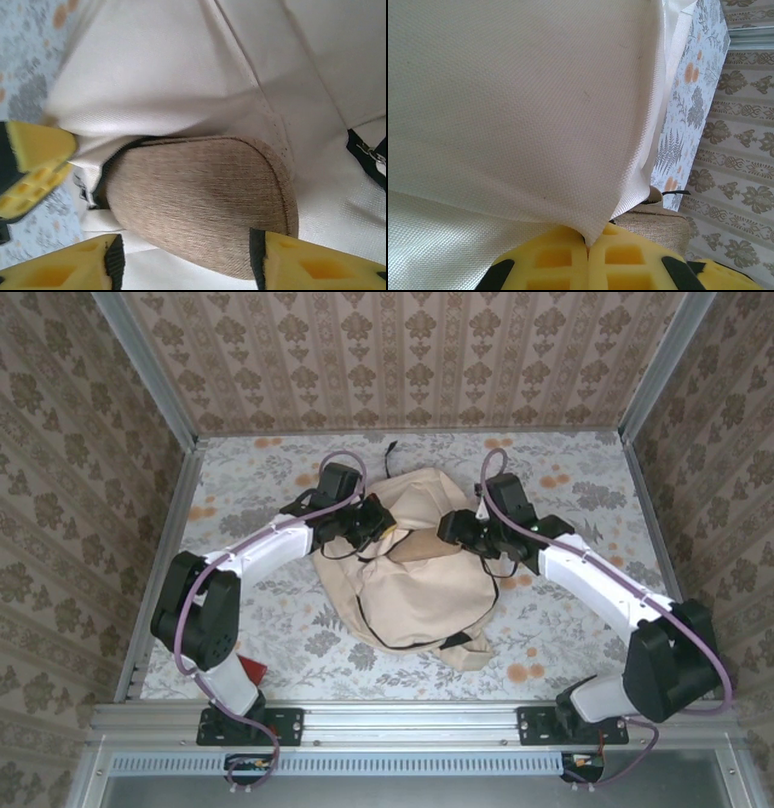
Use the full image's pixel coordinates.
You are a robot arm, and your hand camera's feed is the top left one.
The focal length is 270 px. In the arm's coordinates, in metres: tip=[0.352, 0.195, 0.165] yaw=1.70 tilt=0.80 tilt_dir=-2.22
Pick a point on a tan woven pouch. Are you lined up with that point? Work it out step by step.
Tan woven pouch: at (196, 198)
Where the gripper would land if lowered straight down: (232, 226)
Error right in the image ≈ -0.019 m
Error up in the image ≈ 0.012 m
Image right, in the arm's axes = (cos(yaw), sin(yaw)) = (cos(1.70), sin(1.70)) = (-0.129, 0.992)
Image up, in the arm's axes = (-sin(yaw), cos(yaw)) = (-0.992, -0.129)
Move = error right × image right + error up × image up = -0.019 × (-0.129, 0.992) + 0.012 × (-0.992, -0.129) = (-0.009, -0.020) m
Target = tip + move = (0.352, 0.195) + (-0.009, -0.020) = (0.343, 0.175) m
Length of the move = √((-0.009)² + (-0.020)²) = 0.022 m
Lined up (within 0.02 m)? 0.022 ≥ 0.02, so no
